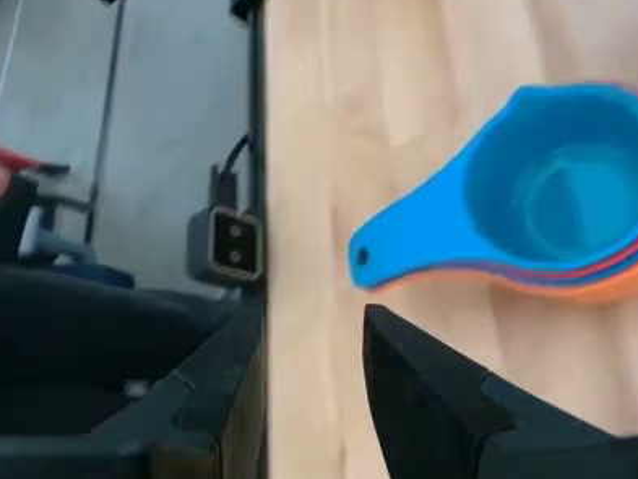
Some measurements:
Is the surface at column 458, row 257 set back farther from the camera than the surface at column 234, row 198? No.
Tell me the distance between the camera and the surface at column 57, row 94. (Unit: cm) Digits only. 302.8
Which of these two is further from the camera: the surface at column 369, row 336, the surface at column 153, row 229? surface at column 153, row 229
depth from camera for the surface at column 611, row 202
(Unit: cm) Digits only. 23.2
